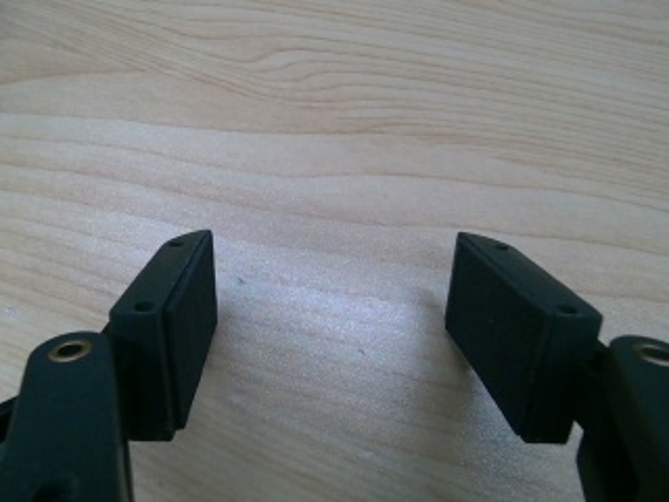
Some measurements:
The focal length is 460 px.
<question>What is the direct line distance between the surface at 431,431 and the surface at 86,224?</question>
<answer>That's roughly 9.8 cm.</answer>
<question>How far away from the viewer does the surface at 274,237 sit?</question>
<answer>11.7 cm or so.</answer>
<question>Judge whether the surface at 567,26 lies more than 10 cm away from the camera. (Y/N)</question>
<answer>Y</answer>
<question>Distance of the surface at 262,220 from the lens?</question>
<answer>The camera is 11.9 cm from the surface at 262,220.</answer>
